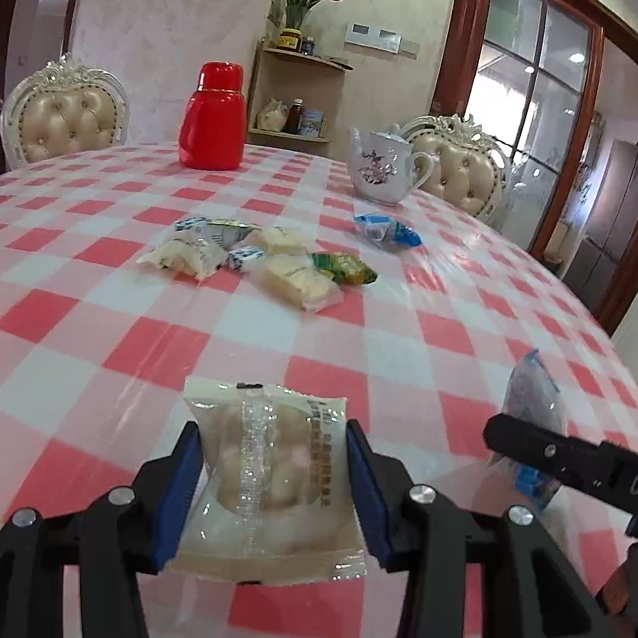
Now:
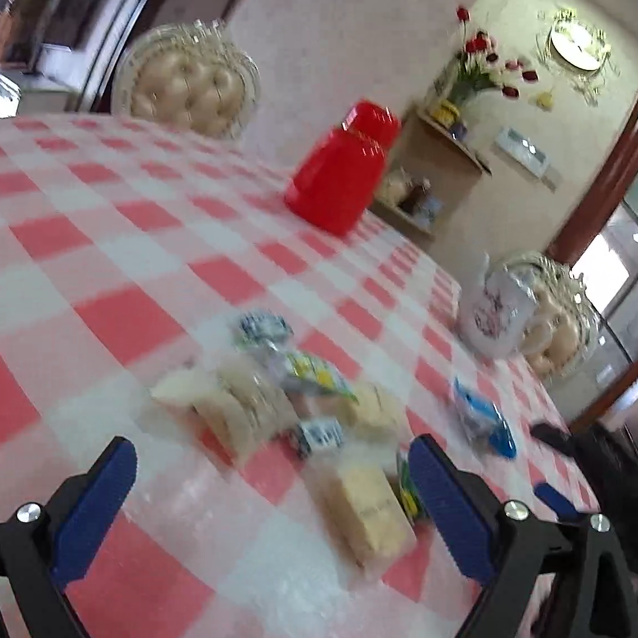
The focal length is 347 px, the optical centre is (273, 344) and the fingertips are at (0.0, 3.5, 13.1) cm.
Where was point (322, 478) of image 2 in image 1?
[256, 274]
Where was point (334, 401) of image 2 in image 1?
[248, 237]
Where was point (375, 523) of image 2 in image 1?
[296, 278]
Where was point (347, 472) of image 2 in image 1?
[272, 265]
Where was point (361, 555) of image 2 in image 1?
[300, 302]
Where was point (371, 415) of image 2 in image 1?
[278, 239]
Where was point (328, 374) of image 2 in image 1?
[239, 223]
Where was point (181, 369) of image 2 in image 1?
[150, 257]
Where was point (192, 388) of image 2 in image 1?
[157, 253]
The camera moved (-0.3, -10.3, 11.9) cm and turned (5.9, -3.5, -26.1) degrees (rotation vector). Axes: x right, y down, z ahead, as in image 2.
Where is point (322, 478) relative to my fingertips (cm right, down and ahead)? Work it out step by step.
Match in image 1: (256, 274)
Lens distortion: small
With the camera's turn undone = (256, 274) rotated by (-5.9, 3.5, 26.1) degrees = (301, 314)
Disparity in y = 314 - 478 = -164 px
Pixels from centre = 314 - 344 = -30 px
Depth = (focal length × move down - pixels from centre × move ahead) / disparity = (347 × (-10.3) - (-30) × 11.9) / (-164) = (-3574.1 - (-357)) / (-164) = -3217.1 / (-164) = 19.6 cm
Right of the camera ≈ 3.0 cm
Down from the camera ≈ 8.1 cm
From the fingertips = (right, down, depth) - fingertips = (3.0, 8.1, 19.6) - (0.0, 3.5, 13.1) = (3.0, 4.6, 6.5) cm
Between the fingers? no
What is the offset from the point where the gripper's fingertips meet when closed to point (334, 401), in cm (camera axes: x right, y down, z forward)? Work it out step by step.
Match in image 1: (248, 237)
Lens distortion: small
With the camera's turn undone = (248, 237) rotated by (-5.9, 3.5, 26.1) degrees = (309, 278)
Disparity in y = 278 - 401 = -123 px
Pixels from centre = 278 - 344 = -66 px
Depth = (focal length × move down - pixels from centre × move ahead) / disparity = (347 × (-10.3) - (-66) × 11.9) / (-123) = (-3574.1 - (-785.4)) / (-123) = -2788.7 / (-123) = 22.7 cm
Right of the camera ≈ 4.1 cm
Down from the camera ≈ 3.8 cm
From the fingertips = (right, down, depth) - fingertips = (4.1, 3.8, 22.7) - (0.0, 3.5, 13.1) = (4.1, 0.3, 9.6) cm
Between the fingers? no
